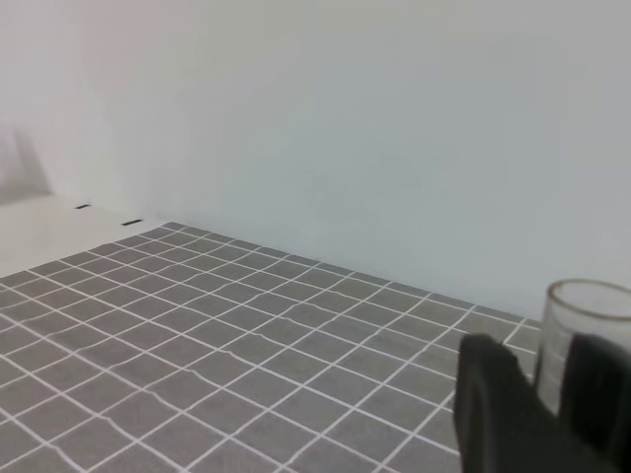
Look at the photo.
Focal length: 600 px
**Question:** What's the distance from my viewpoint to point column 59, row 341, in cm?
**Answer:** Estimated at 53.1cm.

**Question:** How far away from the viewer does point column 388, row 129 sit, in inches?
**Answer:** 23.4in from the camera.

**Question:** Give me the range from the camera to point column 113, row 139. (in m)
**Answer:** The camera is 0.905m from point column 113, row 139.

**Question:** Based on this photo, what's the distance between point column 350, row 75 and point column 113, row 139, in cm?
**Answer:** Somewhere around 45.0cm.

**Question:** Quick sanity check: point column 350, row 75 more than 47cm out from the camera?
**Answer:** Yes

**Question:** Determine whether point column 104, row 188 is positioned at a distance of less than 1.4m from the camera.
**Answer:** Yes

